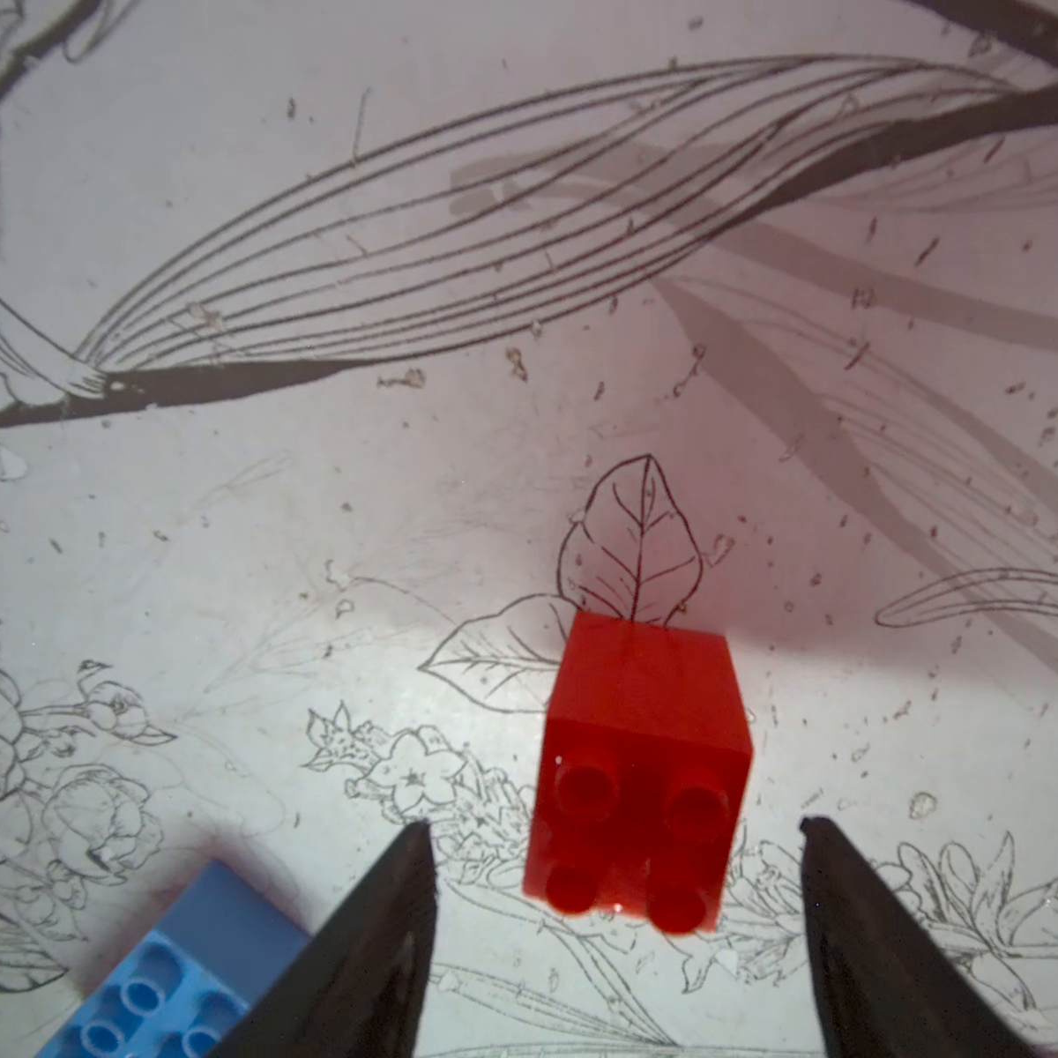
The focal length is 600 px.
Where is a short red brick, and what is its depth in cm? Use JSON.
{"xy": [641, 770], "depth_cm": 8.9}
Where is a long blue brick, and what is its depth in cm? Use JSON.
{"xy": [170, 981], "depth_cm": 12.7}
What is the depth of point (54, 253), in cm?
11.5
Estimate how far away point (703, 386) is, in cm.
11.4
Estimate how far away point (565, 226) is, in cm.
10.9
